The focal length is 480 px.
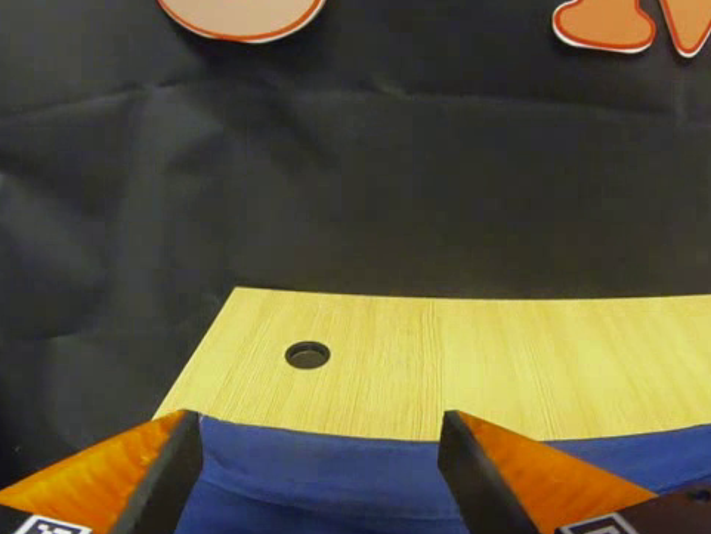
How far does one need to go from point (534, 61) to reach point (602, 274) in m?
0.34

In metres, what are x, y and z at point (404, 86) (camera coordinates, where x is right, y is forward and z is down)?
(0.050, 0.425, -0.197)

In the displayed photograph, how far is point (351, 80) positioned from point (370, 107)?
0.04 metres

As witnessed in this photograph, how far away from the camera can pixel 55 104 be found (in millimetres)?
424

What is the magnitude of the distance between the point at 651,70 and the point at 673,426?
0.43 meters

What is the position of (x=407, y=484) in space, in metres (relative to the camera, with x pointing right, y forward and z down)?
(0.049, 0.381, 0.221)

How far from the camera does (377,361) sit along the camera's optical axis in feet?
1.80

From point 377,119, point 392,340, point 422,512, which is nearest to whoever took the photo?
point 422,512

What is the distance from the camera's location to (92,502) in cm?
8.8

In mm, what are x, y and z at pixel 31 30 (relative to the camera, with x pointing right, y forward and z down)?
(-349, 361, -283)

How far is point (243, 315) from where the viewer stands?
59.5 cm

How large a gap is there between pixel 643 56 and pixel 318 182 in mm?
389

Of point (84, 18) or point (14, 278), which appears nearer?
point (84, 18)

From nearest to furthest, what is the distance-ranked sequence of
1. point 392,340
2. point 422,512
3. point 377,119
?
point 422,512 < point 377,119 < point 392,340

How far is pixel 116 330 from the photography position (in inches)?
23.90

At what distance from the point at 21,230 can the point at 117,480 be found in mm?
556

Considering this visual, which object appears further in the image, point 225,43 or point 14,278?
point 14,278

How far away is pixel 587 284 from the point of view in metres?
0.59

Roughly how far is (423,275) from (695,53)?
1.474 ft

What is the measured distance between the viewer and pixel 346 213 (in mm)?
532

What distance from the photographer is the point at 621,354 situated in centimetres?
54.5

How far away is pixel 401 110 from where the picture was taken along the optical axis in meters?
0.44
